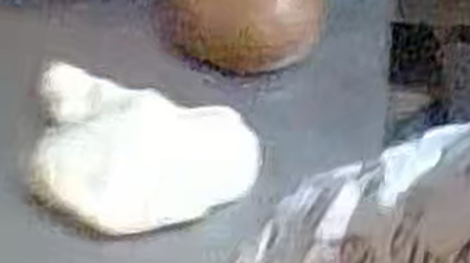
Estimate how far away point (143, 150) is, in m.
0.711
